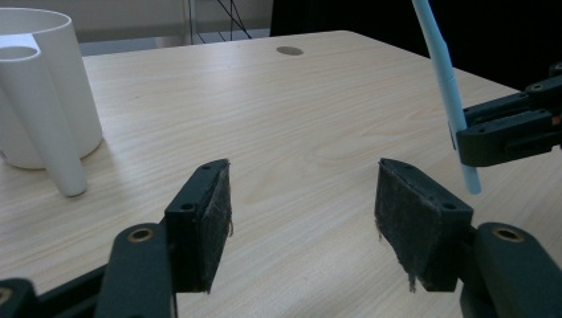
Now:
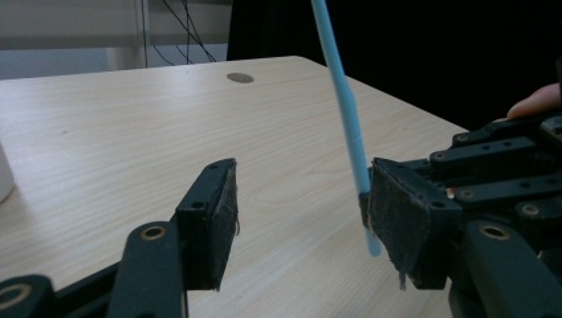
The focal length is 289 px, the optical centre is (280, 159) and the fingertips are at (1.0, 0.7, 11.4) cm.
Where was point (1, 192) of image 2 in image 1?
[95, 141]
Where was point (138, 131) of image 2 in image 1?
[199, 97]
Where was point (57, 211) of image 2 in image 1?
[138, 159]
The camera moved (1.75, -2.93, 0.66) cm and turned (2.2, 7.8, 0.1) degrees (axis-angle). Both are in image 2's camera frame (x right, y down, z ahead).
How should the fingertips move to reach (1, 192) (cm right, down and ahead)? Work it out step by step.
In image 1: (95, 141)
Lens distortion: small
With the camera's turn undone = (95, 141) rotated by (-2.2, -7.8, -0.1) degrees = (34, 151)
Shift in y = 151 - 192 = -41 px
Pixels from centre = 151 - 159 = -8 px
Depth = (focal length * move down - pixels from centre * move ahead) / shift = (289 * (-2.93) - (-8) * 0.66) / (-41) = (-846.77 - (-5.28)) / (-41) = -841.49 / (-41) = 20.5 cm
Right of the camera ≈ -20.0 cm
Down from the camera ≈ 2.4 cm
From the fingertips = (right, down, depth) - fingertips = (-20.0, 2.4, 20.5) - (1.0, 0.7, 11.4) = (-21.0, 1.7, 9.1) cm
If I closed now, would that point be between the fingertips? no
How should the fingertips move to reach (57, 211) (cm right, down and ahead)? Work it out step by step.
In image 1: (138, 159)
Lens distortion: small
With the camera's turn undone = (138, 159) rotated by (-2.2, -7.8, -0.1) degrees = (85, 171)
Shift in y = 171 - 211 = -40 px
Pixels from centre = 171 - 159 = 12 px
Depth = (focal length * move down - pixels from centre * move ahead) / shift = (289 * (-2.93) - 12 * 0.66) / (-40) = (-846.77 - 7.92) / (-40) = -854.69 / (-40) = 21.4 cm
Right of the camera ≈ -16.7 cm
Down from the camera ≈ 3.9 cm
From the fingertips = (right, down, depth) - fingertips = (-16.7, 3.9, 21.4) - (1.0, 0.7, 11.4) = (-17.7, 3.2, 10.0) cm
If I closed now, would that point be between the fingertips? no
